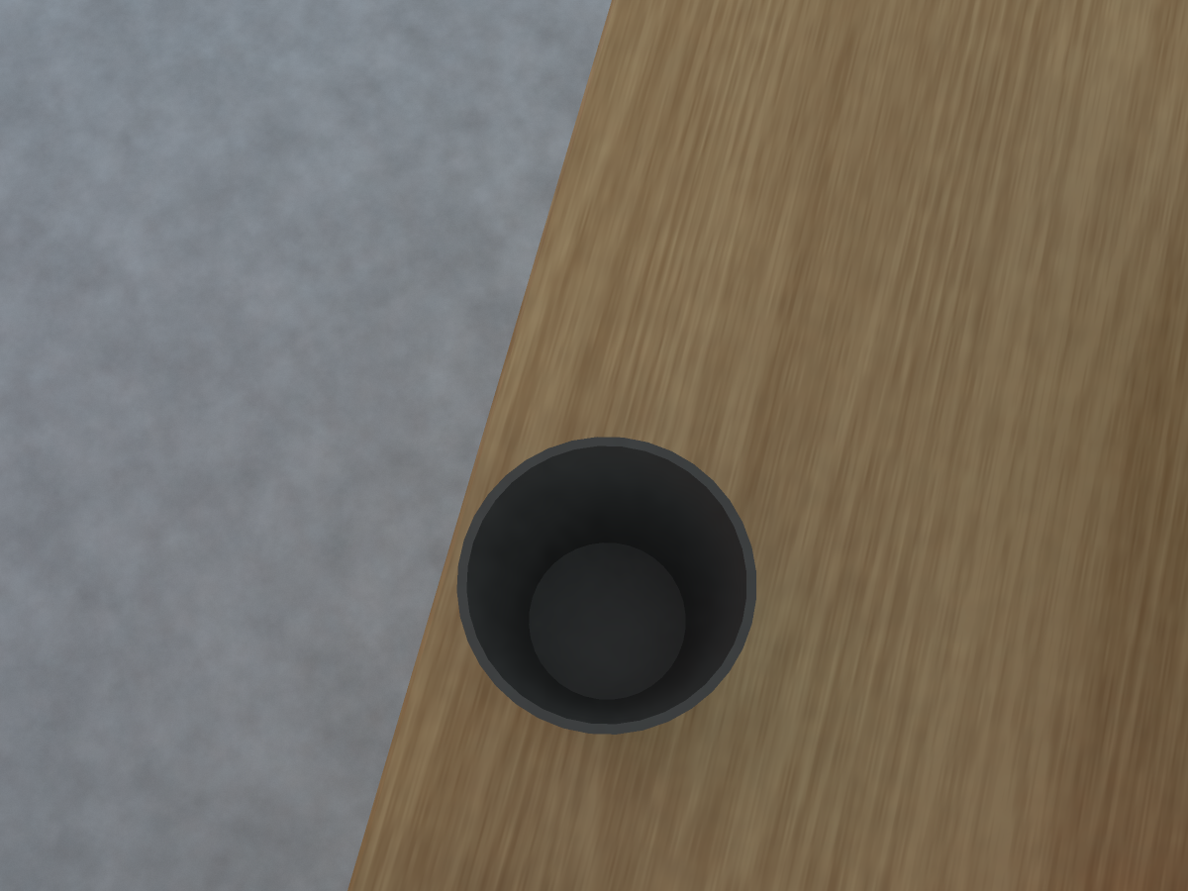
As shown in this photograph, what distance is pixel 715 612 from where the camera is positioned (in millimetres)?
451

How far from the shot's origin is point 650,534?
0.485 metres

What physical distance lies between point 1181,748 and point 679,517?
206 mm

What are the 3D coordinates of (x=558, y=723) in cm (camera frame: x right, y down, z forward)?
(-1.0, 8.3, 40.1)

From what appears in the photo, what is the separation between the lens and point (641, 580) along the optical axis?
0.502 metres

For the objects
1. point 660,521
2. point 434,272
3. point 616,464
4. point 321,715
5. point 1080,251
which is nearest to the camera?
point 616,464

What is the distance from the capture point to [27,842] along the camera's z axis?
1212 millimetres

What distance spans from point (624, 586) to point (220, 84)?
107.6cm

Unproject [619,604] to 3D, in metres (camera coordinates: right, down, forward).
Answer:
(0.009, 0.059, 0.500)

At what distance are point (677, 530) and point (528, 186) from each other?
0.956 metres

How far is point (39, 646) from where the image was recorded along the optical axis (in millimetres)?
1256

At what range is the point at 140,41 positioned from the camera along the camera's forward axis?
55.82 inches

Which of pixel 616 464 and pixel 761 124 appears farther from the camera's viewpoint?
pixel 761 124

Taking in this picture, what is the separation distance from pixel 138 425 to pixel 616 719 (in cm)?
100.7

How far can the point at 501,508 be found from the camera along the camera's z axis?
0.427 meters

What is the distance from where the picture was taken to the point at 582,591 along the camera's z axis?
50.2 centimetres

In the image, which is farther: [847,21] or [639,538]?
[847,21]

